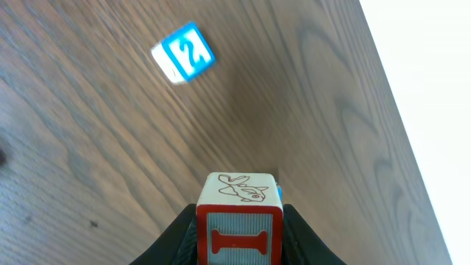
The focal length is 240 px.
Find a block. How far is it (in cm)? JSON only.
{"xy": [239, 207], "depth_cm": 8.0}
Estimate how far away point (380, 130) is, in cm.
35.4
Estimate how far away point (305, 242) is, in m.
0.064
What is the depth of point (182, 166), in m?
0.202
